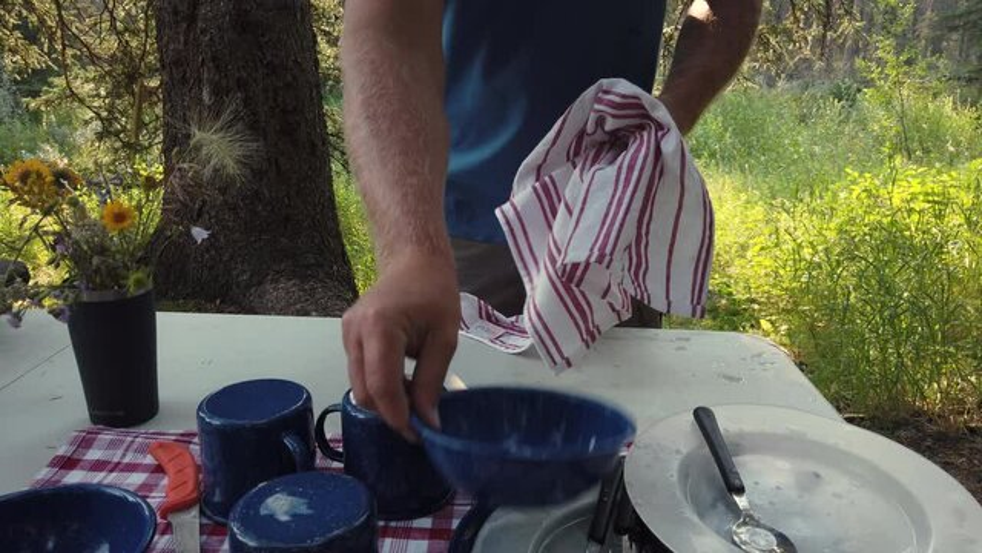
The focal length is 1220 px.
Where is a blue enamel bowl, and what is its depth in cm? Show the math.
Location: (523, 444)
Edge pixels: (424, 443), (632, 438)
Size in pixels = sqrt((632 - 424)^2 + (443 - 438)^2) = 208 px
Real size ≈ 15.4 cm
Depth = focal length * real size / size in pixels = 1220 * 15.4 / 208 = 90.3 cm
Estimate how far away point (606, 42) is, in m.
1.527
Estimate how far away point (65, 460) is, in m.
1.123
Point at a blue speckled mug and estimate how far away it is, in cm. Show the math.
Location: (252, 440)
Edge pixels: (201, 509), (298, 384)
Size in pixels = sqrt((298 - 201)^2 + (509 - 384)^2) = 158 px
Real size ≈ 12.7 cm
Depth = focal length * real size / size in pixels = 1220 * 12.7 / 158 = 98.1 cm
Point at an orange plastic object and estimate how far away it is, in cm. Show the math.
Location: (177, 476)
Edge pixels: (171, 443), (183, 509)
Size in pixels = sqrt((183 - 171)^2 + (509 - 443)^2) = 67 px
Real size ≈ 5.7 cm
Depth = focal length * real size / size in pixels = 1220 * 5.7 / 67 = 103.8 cm
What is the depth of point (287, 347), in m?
1.399
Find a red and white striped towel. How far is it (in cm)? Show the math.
Location: (602, 226)
Edge pixels: (540, 355), (663, 106)
Size in pixels = sqrt((663 - 540)^2 + (355 - 106)^2) = 278 px
Real size ≈ 28.9 cm
Depth = focal length * real size / size in pixels = 1220 * 28.9 / 278 = 126.8 cm
